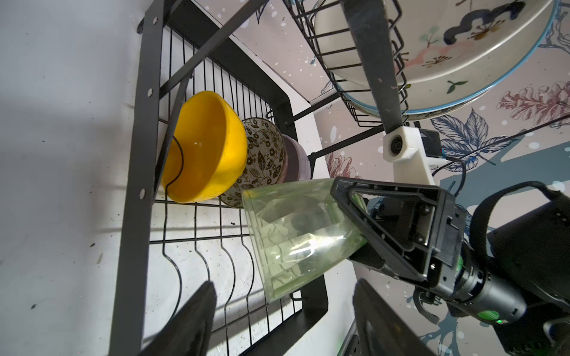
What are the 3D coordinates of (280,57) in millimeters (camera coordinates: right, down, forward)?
(-11, -337, 624)

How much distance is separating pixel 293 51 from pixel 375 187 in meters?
0.59

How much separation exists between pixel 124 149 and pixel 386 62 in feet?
0.83

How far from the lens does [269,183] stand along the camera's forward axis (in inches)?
11.52

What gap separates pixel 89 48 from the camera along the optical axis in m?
0.21

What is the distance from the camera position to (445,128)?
626 mm

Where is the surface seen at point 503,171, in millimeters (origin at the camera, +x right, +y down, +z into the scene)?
(599, -6, 545)

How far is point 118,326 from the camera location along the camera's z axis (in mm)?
139

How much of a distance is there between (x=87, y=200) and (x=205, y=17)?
0.26 meters

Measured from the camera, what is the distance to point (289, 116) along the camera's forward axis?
450mm

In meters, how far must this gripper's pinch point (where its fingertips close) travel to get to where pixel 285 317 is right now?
0.27

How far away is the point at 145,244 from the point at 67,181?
3.93 inches

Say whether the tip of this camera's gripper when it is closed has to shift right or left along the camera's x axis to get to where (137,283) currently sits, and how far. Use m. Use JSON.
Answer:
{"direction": "left", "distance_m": 0.100}

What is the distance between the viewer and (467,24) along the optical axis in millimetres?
167

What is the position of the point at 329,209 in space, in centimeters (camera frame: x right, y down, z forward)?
(3.4, 2.5, 15.2)

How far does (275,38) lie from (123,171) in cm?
51.9

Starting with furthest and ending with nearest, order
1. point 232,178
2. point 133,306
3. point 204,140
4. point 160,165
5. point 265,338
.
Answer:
point 265,338, point 204,140, point 232,178, point 160,165, point 133,306

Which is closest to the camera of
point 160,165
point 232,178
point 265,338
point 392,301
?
point 160,165

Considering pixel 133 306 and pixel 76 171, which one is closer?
pixel 133 306

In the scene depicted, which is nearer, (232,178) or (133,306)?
(133,306)

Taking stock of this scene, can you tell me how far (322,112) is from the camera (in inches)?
34.72

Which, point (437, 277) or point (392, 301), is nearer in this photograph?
point (437, 277)

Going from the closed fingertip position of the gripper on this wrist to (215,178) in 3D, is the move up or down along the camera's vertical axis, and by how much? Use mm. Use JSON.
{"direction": "up", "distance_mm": 47}

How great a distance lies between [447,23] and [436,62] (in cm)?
3.9

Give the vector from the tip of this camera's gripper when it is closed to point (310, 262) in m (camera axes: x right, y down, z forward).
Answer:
(0.019, 0.007, 0.046)

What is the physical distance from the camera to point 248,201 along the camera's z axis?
14.5cm

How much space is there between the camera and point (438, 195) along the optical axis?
0.15m
